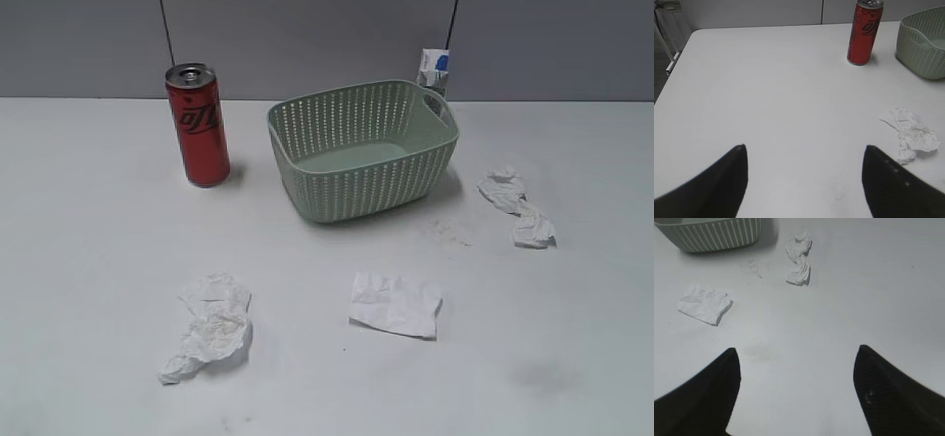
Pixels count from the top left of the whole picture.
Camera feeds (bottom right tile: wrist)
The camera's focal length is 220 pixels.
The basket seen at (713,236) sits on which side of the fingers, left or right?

Left

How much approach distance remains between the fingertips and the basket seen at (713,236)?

358 millimetres

